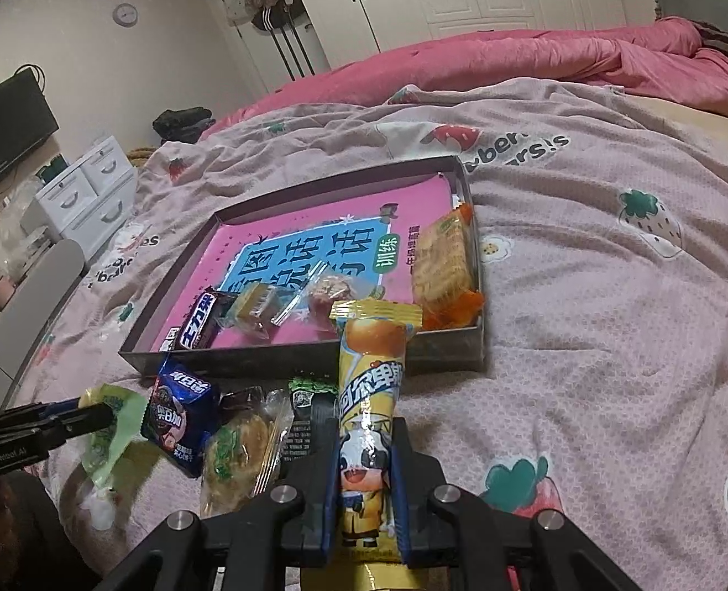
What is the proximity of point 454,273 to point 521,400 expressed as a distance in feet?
0.24

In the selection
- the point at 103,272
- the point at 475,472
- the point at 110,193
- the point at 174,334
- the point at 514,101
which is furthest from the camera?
the point at 110,193

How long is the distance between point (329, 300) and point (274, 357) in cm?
4.8

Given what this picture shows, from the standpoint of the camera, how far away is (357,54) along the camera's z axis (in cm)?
212.7

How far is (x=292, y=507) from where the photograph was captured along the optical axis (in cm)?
6.7

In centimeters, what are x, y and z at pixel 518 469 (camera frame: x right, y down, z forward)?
(6.6, 7.2, 11.9)

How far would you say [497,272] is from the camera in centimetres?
22.3

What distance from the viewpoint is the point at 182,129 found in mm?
1798

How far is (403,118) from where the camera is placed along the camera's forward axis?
1.535 ft

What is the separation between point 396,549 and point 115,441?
220 millimetres

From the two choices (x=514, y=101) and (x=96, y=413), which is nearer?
(x=96, y=413)

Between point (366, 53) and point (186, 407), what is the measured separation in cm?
273.2

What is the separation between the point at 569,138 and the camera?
300 millimetres

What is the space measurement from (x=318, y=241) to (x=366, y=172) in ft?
0.32

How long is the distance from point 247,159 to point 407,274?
441 mm

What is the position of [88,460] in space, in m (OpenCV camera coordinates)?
(-0.206, 0.113, 0.166)

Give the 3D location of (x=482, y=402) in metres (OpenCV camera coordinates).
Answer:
(0.060, 0.053, 0.157)

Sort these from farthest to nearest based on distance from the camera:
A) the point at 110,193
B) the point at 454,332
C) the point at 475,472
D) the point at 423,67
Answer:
the point at 110,193 → the point at 423,67 → the point at 454,332 → the point at 475,472

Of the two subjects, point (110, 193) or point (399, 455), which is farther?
point (110, 193)

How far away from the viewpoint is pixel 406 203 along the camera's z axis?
319 millimetres

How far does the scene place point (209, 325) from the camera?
0.26m

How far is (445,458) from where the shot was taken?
0.14m

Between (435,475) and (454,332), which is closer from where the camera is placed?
(435,475)
